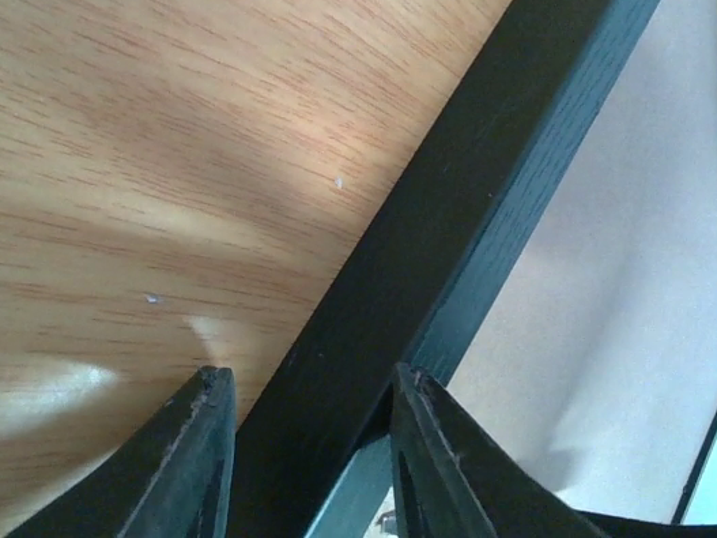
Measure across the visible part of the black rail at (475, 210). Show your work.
Real size ≈ 3.0 cm
Opposite edges: (406, 166), (525, 242)
Apparent size = √((525 − 406)² + (242 − 166)²) = 141 px
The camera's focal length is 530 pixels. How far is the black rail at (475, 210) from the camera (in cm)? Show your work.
Distance from the camera = focal length × real size ÷ apparent size = 530 × 3.0 ÷ 141 = 11.3 cm
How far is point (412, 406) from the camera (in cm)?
7.7
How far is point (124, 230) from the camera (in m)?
0.081
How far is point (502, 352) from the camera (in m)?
0.164
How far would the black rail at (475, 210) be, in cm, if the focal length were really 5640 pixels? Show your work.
Distance from the camera = focal length × real size ÷ apparent size = 5640 × 3.0 ÷ 141 = 120.0 cm
